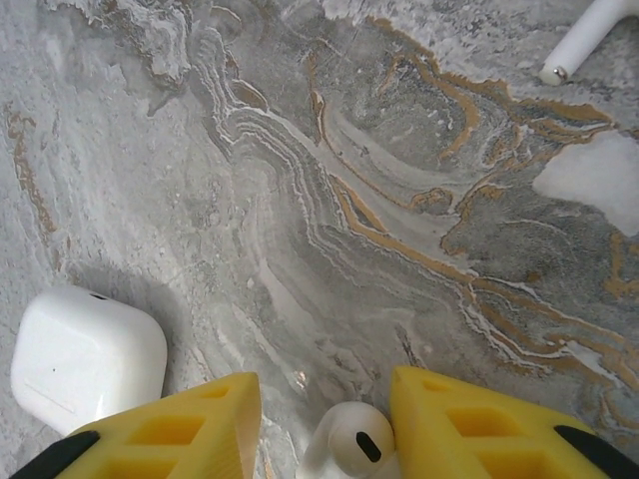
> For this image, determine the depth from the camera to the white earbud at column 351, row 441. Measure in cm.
8.4 centimetres
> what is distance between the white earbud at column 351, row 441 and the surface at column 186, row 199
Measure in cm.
8.8 centimetres
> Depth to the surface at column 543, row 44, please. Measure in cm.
8.5 centimetres
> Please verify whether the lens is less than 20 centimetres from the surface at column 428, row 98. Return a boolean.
true
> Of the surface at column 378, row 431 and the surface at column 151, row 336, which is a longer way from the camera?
the surface at column 151, row 336
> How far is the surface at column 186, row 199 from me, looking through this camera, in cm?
12.8 centimetres
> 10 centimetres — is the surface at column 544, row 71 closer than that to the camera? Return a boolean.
true
